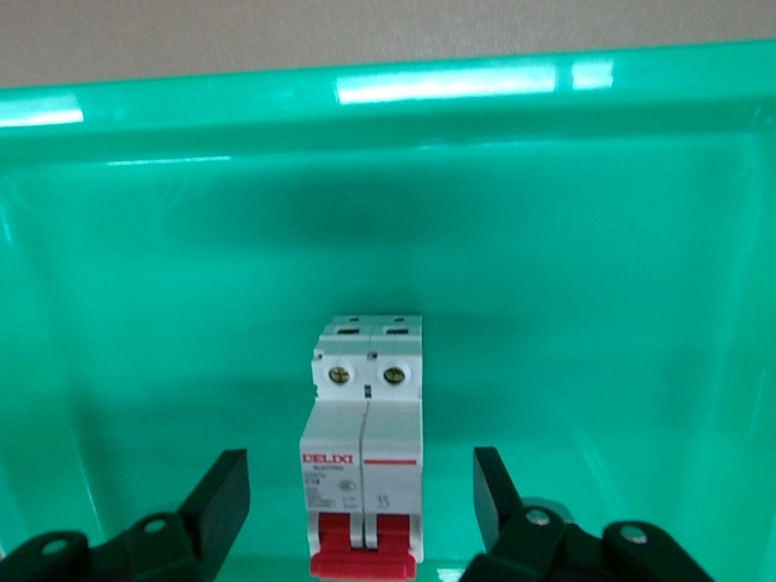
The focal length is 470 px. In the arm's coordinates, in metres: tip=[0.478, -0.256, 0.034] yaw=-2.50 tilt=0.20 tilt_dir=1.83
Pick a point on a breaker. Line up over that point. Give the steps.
Breaker: pixel (364, 467)
Spot straight below the gripper: (360, 463)
Offset right in the image ≈ 0.005 m
Offset up in the image ≈ 0.016 m
Image right, in the arm's axes = (cos(yaw), sin(yaw)) = (cos(-2.50), sin(-2.50)) = (-0.801, -0.598)
Image up, in the arm's axes = (-sin(yaw), cos(yaw)) = (0.598, -0.801)
Move = offset right × image right + offset up × image up = 0.005 × (-0.801, -0.598) + 0.016 × (0.598, -0.801) = (0.006, -0.016) m
New position = tip + move = (0.478, -0.256) + (0.006, -0.016) = (0.484, -0.272) m
Length of the move = √(0.006² + (-0.016)²) = 0.017 m
Already lined up (within 0.02 m)? 0.017 < 0.02, so yes
